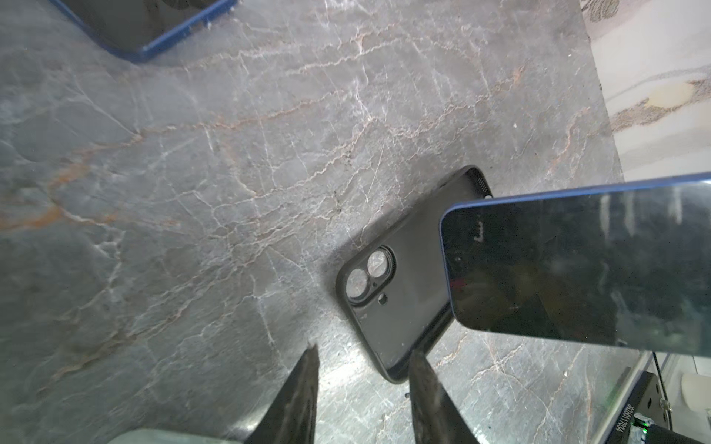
Operator: From this vantage point, how far off is the phone case seen at (400, 308)? No need to be exact.
Robot: Approximately 16 cm.
Operator: From this vantage point, how far off is point (630, 234)? No need to be exact.
Robot: Approximately 10 cm.
Operator: From this vantage point, how far off is point (502, 78)? No need to be exact.
Robot: Approximately 25 cm.
Operator: From this vantage point, how far off is point (477, 315)? No need to be exact.
Robot: Approximately 14 cm.
